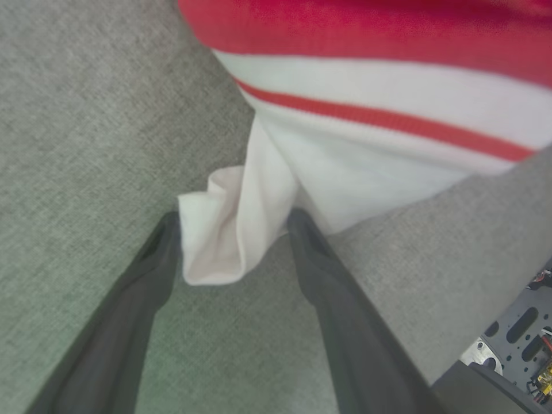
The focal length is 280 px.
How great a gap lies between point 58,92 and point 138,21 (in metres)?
0.031

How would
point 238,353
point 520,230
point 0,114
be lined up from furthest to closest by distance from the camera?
point 520,230
point 238,353
point 0,114

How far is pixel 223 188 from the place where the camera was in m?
0.087

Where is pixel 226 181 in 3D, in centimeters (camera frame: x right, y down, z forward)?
(-1.6, -0.8, 8.7)

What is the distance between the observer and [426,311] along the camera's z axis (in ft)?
0.406

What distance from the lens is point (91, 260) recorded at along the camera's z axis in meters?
0.083

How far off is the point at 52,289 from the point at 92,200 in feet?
0.104

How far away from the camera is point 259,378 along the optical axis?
11.0 cm

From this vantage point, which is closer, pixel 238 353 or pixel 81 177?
pixel 81 177

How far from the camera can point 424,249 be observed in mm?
118

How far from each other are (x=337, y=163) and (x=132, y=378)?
0.072 m

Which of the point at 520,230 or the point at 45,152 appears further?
the point at 520,230

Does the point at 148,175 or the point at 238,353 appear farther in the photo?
the point at 238,353

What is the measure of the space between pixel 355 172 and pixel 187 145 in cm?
4.9

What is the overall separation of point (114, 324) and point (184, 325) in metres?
0.039

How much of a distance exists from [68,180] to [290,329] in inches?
3.62

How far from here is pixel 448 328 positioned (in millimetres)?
127

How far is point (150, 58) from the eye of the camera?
0.252ft

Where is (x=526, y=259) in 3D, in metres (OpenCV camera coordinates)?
(0.110, 0.023, 0.129)

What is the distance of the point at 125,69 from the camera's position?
0.249 feet

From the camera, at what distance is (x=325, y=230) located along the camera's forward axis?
0.101 meters

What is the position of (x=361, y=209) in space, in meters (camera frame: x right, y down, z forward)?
(0.025, 0.000, 0.084)

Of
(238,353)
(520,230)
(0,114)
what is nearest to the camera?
(0,114)
